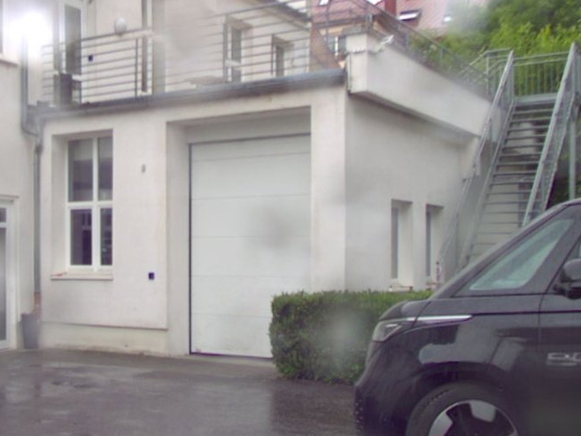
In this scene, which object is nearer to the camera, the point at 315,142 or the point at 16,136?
the point at 315,142

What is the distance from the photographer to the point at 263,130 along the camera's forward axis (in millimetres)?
13746

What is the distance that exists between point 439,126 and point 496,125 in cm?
300

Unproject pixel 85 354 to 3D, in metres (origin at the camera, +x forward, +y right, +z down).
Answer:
(14.12, -3.35, 2.18)

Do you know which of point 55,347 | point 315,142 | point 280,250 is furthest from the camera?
point 55,347

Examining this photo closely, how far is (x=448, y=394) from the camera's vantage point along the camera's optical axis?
561 cm

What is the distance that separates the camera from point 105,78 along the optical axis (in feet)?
48.0

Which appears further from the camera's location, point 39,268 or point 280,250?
point 39,268

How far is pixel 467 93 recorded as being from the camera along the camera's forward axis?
1714cm

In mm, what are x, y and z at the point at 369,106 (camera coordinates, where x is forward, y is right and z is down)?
(13368, 1086, -1564)

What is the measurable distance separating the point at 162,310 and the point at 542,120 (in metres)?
9.30

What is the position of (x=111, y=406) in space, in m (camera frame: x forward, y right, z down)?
(14.02, -2.90, 2.97)

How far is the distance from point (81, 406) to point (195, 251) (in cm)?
320

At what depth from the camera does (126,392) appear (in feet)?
45.7

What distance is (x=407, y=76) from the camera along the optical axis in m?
14.1

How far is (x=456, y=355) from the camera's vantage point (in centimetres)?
546

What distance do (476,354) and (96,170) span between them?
487 inches

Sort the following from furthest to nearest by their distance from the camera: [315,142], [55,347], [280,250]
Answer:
[55,347], [280,250], [315,142]

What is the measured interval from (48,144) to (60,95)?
899 millimetres

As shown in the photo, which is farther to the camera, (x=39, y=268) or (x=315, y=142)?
(x=39, y=268)

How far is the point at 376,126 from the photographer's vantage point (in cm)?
1361

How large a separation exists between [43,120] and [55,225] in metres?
1.78

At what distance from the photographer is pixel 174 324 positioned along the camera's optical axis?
1387cm
